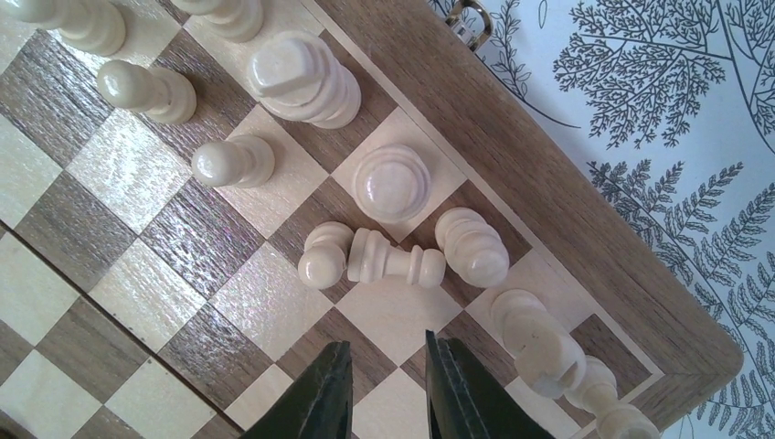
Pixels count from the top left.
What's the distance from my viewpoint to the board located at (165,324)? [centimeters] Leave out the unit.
13
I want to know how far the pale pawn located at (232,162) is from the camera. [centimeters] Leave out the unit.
10
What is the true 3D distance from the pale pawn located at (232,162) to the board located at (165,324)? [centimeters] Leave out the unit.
7
